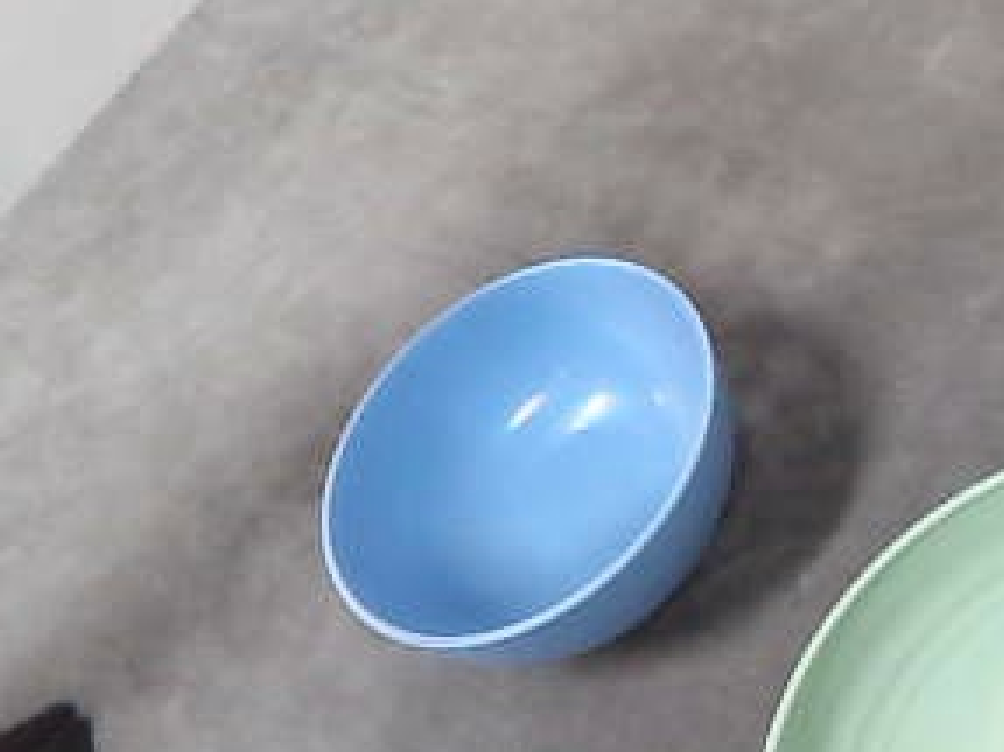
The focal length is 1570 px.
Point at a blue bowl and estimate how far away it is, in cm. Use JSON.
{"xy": [529, 466], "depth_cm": 53.1}
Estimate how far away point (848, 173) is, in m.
0.55
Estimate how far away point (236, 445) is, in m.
0.62
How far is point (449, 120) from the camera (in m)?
0.68
